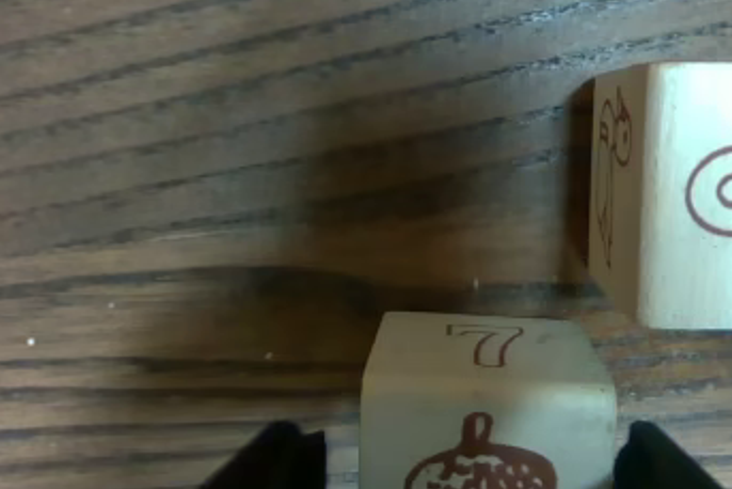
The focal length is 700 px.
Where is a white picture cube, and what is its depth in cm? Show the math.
Position in the image: (489, 389)
Edges: (361, 455), (611, 464)
Size in the image = √((611 − 361)² + (464 − 455)²) = 250 px
Actual size ≈ 3.1 cm
Depth = focal length × actual size / size in the image = 700 × 3.1 / 250 = 8.7 cm
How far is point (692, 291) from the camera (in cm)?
7.9
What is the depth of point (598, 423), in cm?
8.4
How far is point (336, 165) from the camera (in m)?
0.106
